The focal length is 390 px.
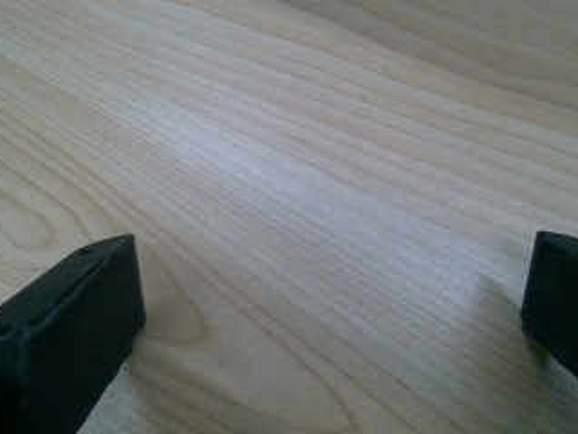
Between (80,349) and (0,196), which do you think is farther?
(0,196)

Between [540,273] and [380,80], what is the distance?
0.269 ft

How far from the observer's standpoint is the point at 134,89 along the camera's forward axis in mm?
132

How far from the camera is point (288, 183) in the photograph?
0.115 metres

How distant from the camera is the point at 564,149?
119mm

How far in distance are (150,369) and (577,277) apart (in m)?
0.091

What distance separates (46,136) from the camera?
12.3 centimetres

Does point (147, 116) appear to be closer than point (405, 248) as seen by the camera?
No

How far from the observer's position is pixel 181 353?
3.69 inches

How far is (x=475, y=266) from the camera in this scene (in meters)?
0.102

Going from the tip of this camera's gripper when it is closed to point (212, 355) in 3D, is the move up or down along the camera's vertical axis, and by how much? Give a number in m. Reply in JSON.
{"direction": "down", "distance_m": 0.026}

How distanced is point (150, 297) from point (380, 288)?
0.191 feet

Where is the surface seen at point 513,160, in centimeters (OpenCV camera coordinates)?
(6.8, -1.7, 11.7)

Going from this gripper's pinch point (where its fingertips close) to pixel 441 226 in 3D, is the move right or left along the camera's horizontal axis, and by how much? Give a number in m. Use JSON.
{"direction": "right", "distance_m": 0.031}

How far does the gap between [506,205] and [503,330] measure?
0.036m

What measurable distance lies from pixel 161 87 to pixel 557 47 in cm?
14.1

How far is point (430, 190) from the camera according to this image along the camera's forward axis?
11.3cm

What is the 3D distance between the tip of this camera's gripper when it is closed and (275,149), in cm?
3.2

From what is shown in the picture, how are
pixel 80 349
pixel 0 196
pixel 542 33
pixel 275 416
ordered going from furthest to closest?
pixel 542 33
pixel 0 196
pixel 275 416
pixel 80 349

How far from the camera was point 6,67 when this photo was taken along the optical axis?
13.7cm

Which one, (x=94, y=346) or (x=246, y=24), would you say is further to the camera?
(x=246, y=24)

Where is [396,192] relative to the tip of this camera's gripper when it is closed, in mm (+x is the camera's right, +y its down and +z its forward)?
(20, -13, 1)

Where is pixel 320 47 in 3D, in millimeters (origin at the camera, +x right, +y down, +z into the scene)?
(11, -60, 140)

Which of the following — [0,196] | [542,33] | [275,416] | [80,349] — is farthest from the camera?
[542,33]

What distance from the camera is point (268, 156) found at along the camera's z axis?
0.391ft

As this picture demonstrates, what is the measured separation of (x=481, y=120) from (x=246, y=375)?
104 mm

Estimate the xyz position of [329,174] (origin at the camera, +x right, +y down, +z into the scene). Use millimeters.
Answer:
(12, -13, 116)
